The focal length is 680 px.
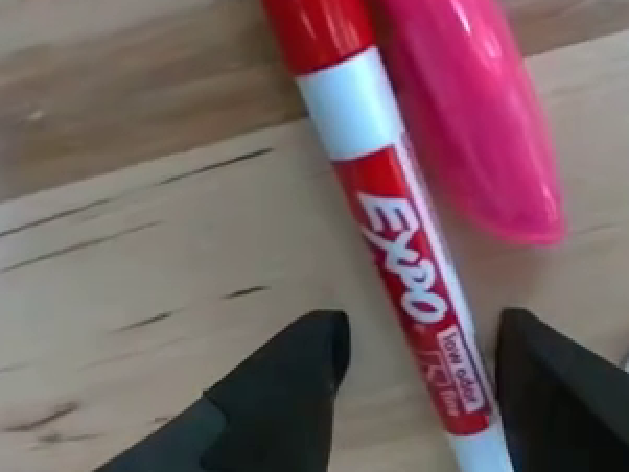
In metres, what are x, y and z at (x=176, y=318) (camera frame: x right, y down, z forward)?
(-0.021, 0.012, 0.104)

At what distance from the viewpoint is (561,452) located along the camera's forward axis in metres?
0.08

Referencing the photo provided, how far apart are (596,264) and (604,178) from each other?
0.01 m

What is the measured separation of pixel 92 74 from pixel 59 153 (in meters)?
0.01

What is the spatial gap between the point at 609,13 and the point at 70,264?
0.08 m

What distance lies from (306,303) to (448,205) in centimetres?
2.6

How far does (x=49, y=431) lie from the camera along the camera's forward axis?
11.5 cm

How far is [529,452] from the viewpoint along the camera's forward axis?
0.286 feet

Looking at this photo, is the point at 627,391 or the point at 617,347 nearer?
the point at 627,391

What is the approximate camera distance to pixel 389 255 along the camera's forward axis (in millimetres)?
92

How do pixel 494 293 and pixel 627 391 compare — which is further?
pixel 494 293

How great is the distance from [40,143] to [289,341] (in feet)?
0.14

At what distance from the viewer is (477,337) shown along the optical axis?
0.10 meters

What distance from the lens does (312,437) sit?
0.08 meters

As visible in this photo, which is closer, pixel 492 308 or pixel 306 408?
pixel 306 408

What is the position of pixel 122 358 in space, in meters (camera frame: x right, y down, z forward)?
(-0.030, 0.019, 0.107)

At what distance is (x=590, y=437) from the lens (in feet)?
0.23

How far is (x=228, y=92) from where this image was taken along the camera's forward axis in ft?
0.29

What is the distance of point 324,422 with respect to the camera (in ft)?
0.30

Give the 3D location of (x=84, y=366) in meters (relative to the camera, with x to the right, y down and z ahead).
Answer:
(-0.036, 0.020, 0.109)
